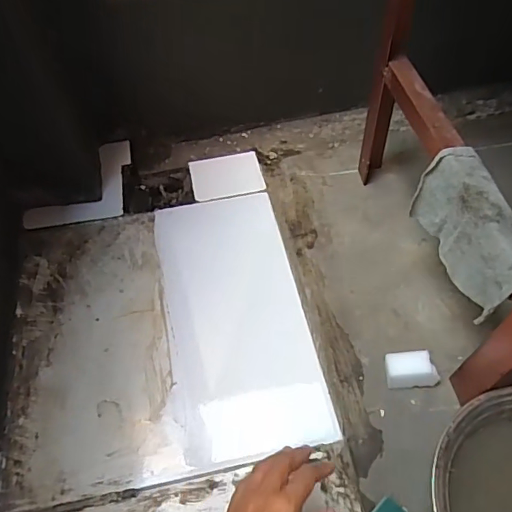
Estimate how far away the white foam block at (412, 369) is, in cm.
55.8
